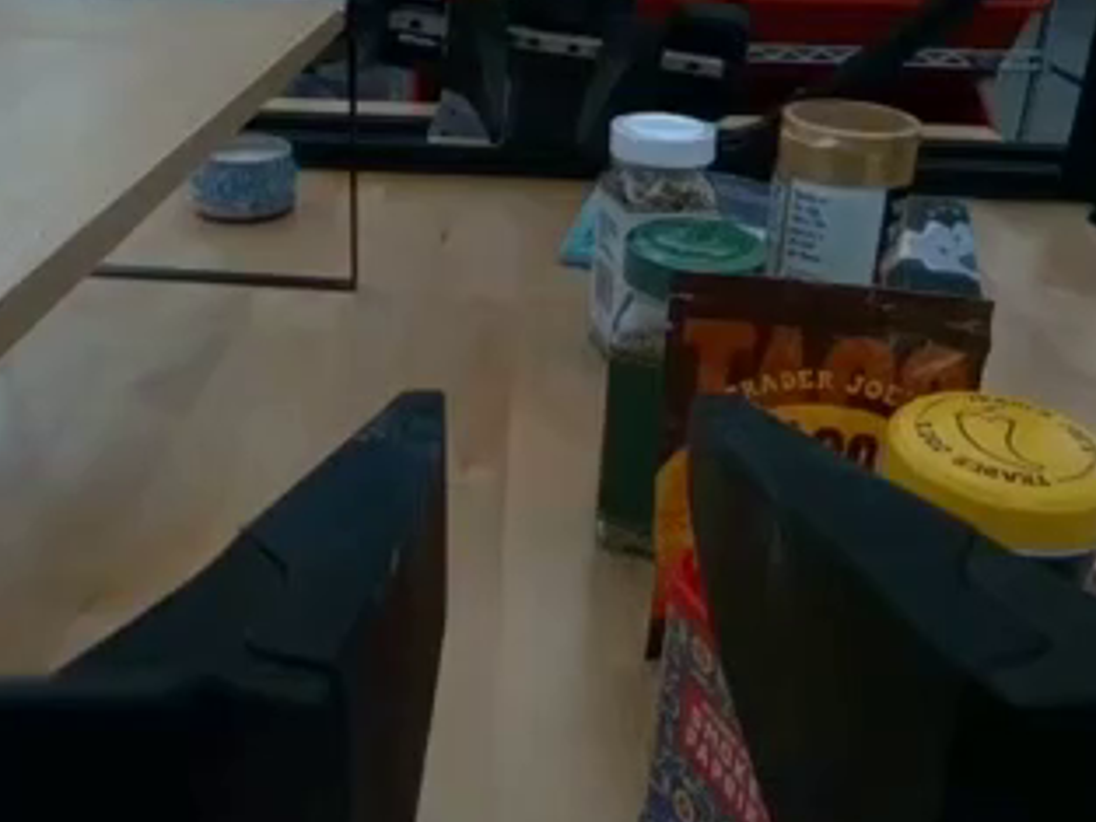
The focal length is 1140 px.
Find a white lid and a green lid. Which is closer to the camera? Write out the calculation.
White lid: at (667, 141), depth: about 46.9 cm
Green lid: at (716, 246), depth: about 35.7 cm
Compare the depths: 35.7 < 46.9
Closer: green lid
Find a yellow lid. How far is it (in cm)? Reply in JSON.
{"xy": [996, 456], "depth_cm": 23.9}
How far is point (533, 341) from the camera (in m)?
0.535
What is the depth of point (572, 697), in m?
0.323
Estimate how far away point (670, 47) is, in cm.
56.2
